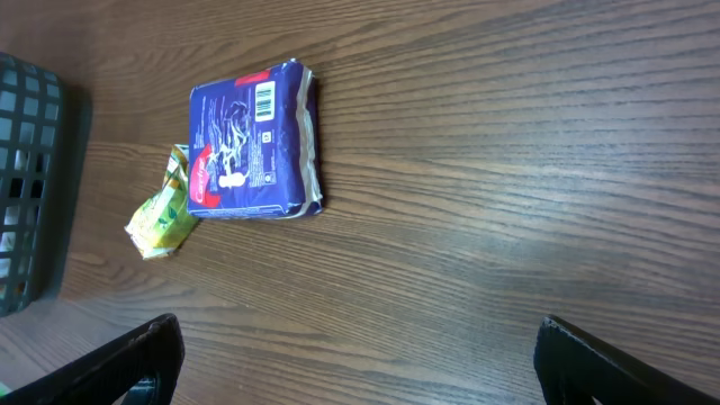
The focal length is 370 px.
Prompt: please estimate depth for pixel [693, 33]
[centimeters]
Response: 22.1 cm

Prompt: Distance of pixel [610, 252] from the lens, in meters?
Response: 0.234 m

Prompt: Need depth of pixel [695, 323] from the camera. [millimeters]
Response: 213 mm

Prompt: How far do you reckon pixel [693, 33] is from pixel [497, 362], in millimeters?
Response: 246 mm

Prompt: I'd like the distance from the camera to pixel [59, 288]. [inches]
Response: 21.9 in

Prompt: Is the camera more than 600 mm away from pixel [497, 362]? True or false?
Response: False

